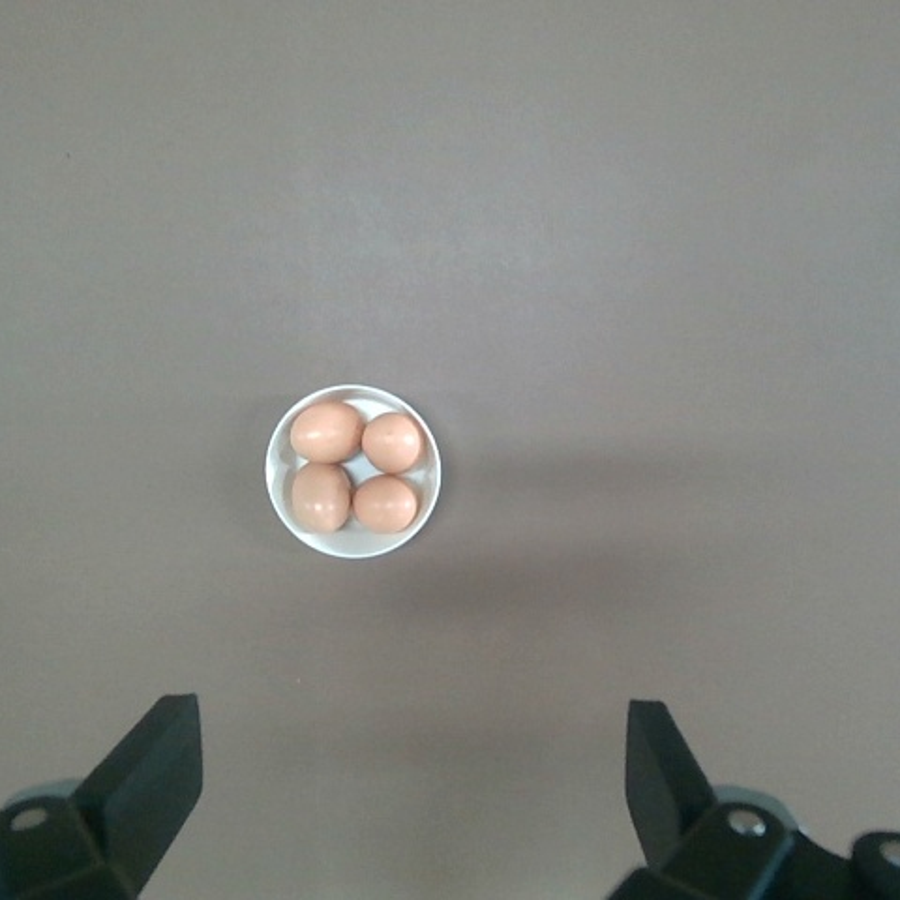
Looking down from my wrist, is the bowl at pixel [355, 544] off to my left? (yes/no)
Yes.
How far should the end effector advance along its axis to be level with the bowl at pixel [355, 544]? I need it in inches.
Around 13.4 in to go.
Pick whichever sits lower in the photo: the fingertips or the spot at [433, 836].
In the photo, the spot at [433, 836] appears lower than the fingertips.
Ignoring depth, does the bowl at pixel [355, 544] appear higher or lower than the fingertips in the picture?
In the picture, the bowl at pixel [355, 544] appears higher than the fingertips.
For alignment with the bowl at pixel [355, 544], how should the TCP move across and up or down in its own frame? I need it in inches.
Move 2.6 in left and 1.7 in down.
